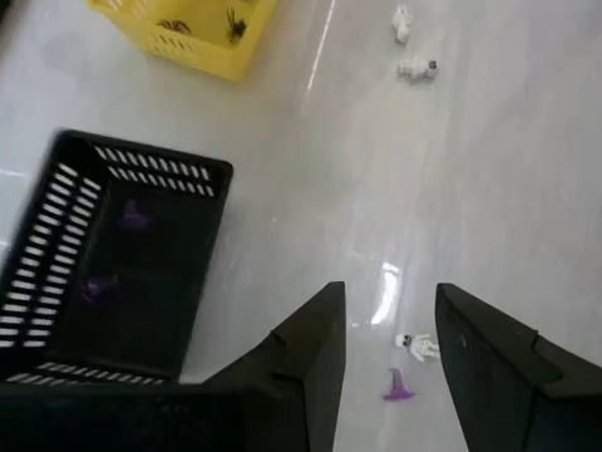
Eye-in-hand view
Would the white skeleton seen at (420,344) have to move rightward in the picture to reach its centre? No
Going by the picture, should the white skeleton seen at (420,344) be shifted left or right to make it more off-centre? Right
